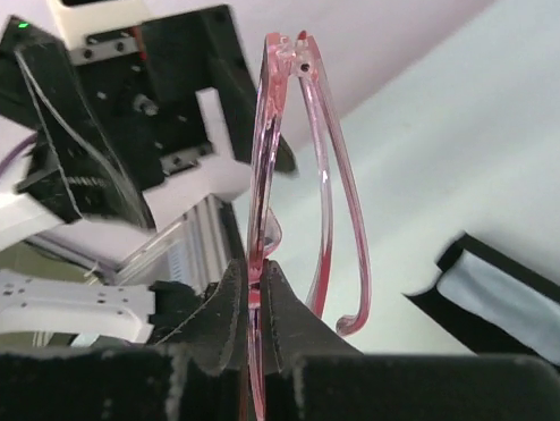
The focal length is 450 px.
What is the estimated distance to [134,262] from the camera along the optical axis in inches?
36.83

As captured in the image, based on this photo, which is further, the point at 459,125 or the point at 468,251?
the point at 459,125

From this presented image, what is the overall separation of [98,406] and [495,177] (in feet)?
1.961

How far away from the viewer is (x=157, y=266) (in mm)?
888

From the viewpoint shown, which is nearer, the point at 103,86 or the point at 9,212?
the point at 103,86

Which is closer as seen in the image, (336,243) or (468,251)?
(468,251)

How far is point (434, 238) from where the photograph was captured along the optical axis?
1.849 feet

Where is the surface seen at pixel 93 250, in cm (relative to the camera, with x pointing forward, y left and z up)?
(89.8, 38.6, -8.2)

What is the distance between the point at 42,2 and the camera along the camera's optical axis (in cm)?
55.3

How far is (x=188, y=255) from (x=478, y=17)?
636 millimetres

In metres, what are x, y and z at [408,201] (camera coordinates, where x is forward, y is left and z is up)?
(0.615, -0.175, 0.012)

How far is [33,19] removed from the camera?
0.565 metres

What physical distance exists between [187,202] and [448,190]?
0.489 meters

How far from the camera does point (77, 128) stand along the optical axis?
0.779ft

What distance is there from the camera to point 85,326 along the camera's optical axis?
52.9 cm

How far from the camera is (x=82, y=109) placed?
241 mm

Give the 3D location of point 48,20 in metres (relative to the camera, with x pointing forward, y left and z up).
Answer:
(0.569, 0.306, 0.250)

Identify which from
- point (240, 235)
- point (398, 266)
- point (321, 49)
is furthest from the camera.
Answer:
point (240, 235)

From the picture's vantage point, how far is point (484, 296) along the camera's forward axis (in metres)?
0.493

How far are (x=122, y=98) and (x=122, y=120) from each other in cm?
1.5

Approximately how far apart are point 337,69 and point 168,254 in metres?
0.475

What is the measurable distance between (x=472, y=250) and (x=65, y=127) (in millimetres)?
457

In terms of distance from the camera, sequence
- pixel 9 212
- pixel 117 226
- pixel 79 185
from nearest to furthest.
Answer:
1. pixel 79 185
2. pixel 9 212
3. pixel 117 226
